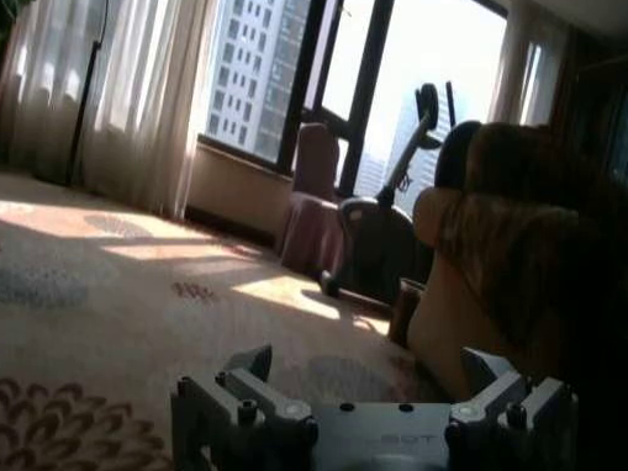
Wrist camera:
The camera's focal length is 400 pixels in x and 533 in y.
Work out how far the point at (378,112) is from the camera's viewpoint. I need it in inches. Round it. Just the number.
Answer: 144
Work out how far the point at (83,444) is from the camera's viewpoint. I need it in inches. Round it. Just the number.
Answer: 32
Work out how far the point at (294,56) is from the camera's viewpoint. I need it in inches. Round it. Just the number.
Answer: 138
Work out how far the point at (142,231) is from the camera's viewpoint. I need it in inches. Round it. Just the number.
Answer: 98
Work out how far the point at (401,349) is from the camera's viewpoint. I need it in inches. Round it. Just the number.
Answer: 80
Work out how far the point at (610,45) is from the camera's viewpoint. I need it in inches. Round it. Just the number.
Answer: 135
